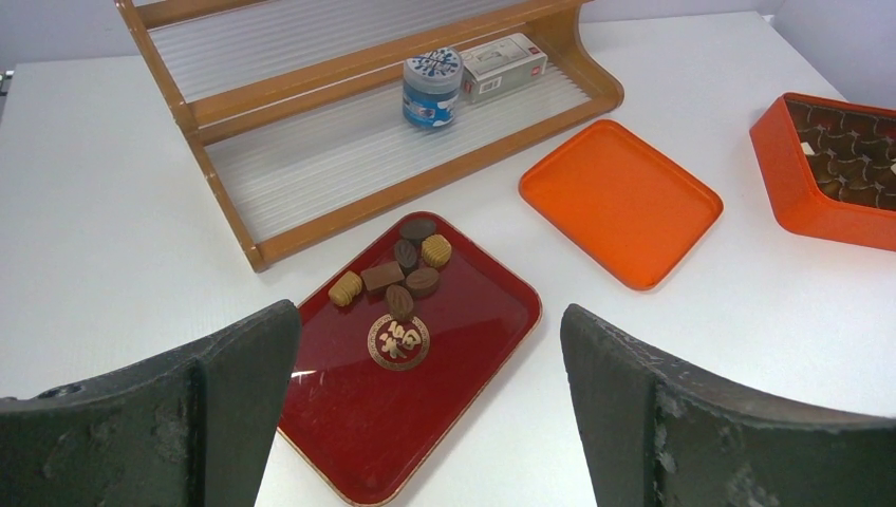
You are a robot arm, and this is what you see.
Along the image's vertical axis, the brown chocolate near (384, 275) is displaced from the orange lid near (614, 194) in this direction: down.
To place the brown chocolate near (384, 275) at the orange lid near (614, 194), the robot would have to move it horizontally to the right in the image.
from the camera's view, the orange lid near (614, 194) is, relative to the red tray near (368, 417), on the right.
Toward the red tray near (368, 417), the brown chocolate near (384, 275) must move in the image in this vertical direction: down.
